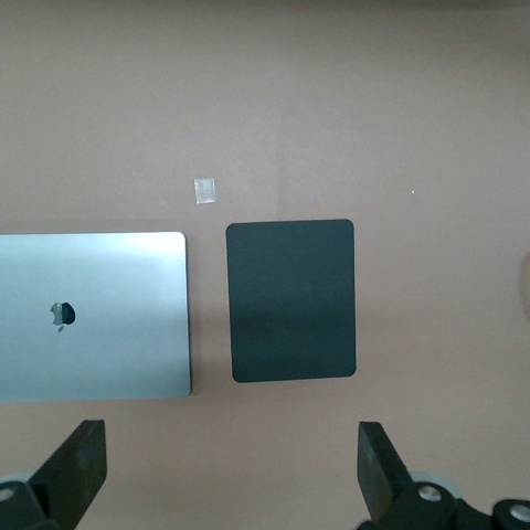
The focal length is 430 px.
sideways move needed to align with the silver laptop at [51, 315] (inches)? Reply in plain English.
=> Centering the tool tip on the silver laptop at [51, 315] calls for a sideways translation of 9.8 inches left.
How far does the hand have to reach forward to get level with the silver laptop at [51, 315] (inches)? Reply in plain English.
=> Along the tool axis, the silver laptop at [51, 315] sits beyond the tool tip by 14.3 inches.
